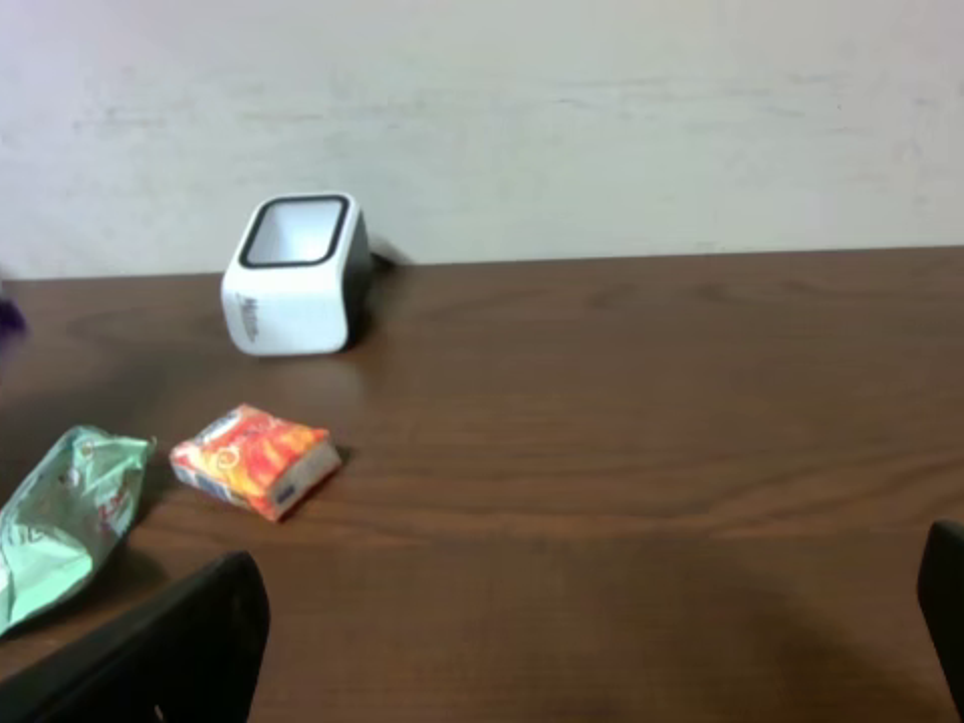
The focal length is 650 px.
**left or right of the jaws: the green packet**
left

**How far is it, along the gripper's heading, from the fingertips to the green packet, in millimetres? Just the number.**
164

